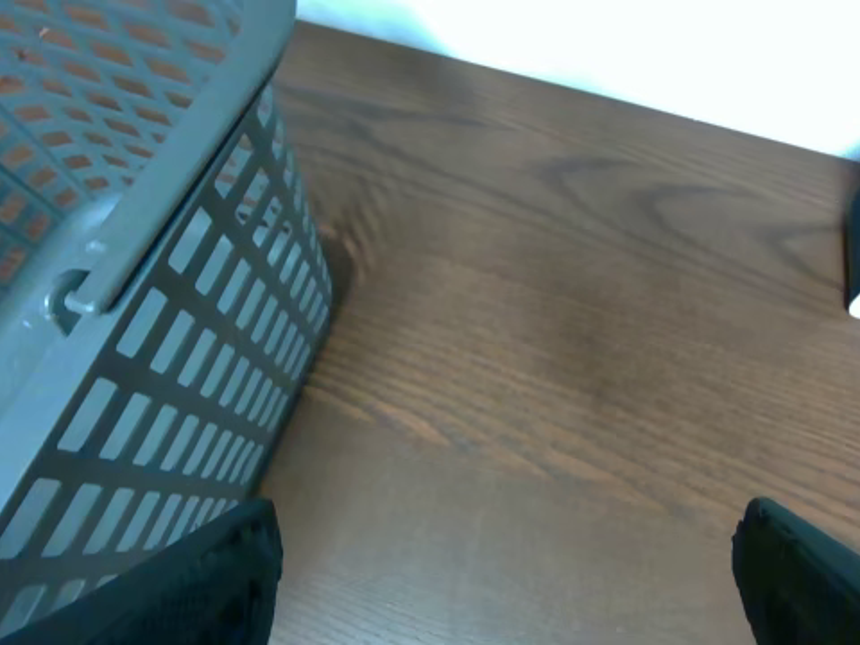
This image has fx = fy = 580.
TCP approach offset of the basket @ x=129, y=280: 3.6in
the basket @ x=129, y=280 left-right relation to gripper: left
